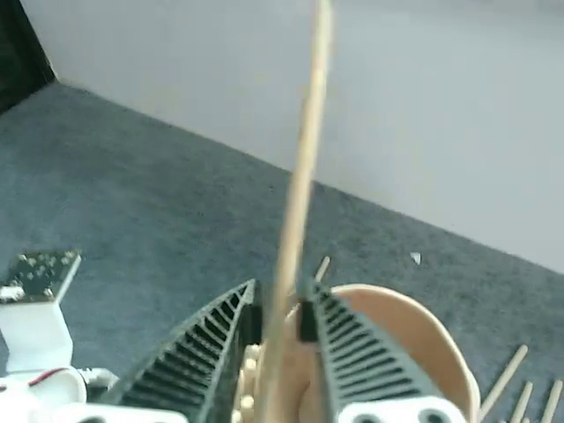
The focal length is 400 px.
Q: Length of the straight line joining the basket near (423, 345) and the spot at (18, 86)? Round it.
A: 69 cm
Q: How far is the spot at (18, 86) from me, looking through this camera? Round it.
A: 61 cm
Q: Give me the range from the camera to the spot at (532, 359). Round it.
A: 33 cm
